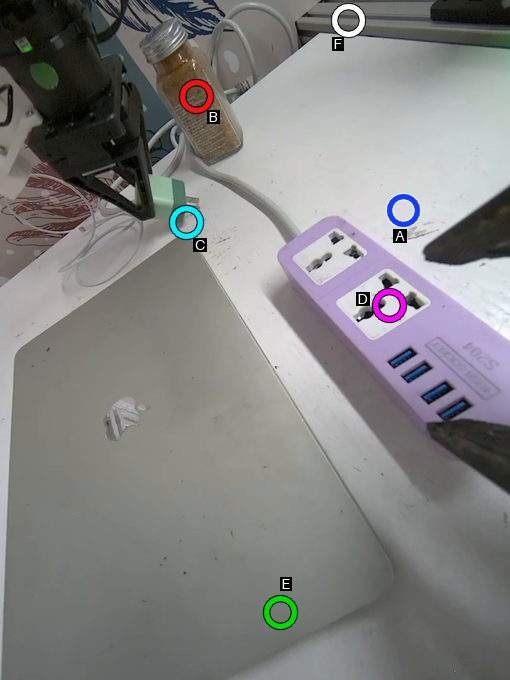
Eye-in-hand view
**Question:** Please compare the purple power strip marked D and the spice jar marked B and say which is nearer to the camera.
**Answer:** purple power strip

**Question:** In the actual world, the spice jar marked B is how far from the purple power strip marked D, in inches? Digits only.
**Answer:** 11.7

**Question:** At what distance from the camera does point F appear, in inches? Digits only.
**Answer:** 16.1

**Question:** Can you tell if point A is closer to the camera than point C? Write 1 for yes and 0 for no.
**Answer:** 1

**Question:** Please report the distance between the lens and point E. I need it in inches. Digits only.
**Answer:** 5.5

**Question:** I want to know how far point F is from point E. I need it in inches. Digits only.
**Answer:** 23.6

